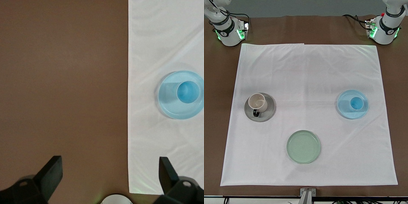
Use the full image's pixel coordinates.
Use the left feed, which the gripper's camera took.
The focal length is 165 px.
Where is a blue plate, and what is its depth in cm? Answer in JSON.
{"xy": [169, 106], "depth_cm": 62.9}
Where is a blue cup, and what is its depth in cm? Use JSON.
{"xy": [187, 92], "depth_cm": 60.6}
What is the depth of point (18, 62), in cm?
61.9
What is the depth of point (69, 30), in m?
0.593
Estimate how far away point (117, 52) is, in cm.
60.3
